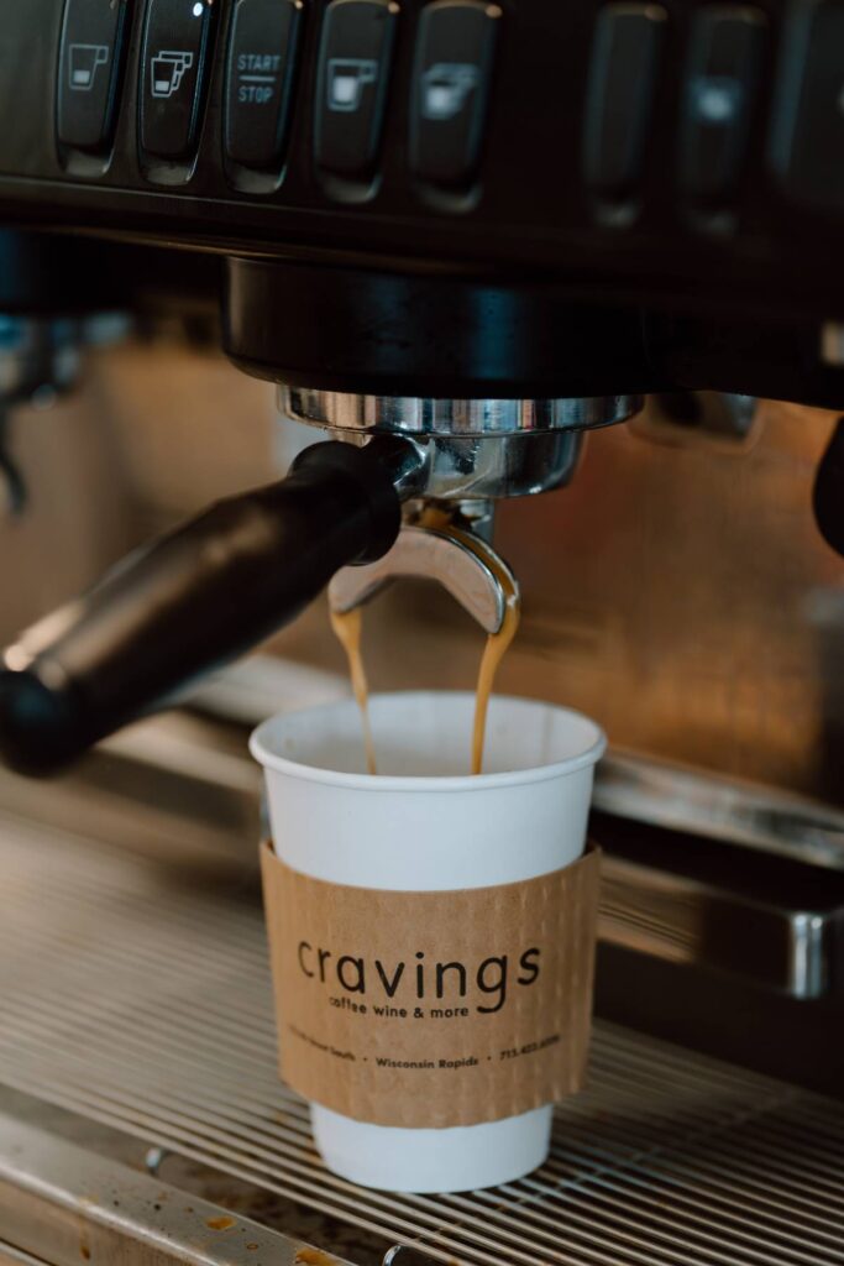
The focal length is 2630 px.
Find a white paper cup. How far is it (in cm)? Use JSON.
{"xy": [429, 854], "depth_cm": 65.8}
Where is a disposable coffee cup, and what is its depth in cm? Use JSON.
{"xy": [436, 924], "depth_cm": 65.9}
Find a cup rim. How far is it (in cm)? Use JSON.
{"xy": [424, 781], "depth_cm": 65.2}
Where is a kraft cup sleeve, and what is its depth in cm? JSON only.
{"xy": [433, 993], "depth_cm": 66.3}
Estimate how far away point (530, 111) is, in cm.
51.3
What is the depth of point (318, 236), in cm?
55.2
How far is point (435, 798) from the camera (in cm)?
65.4
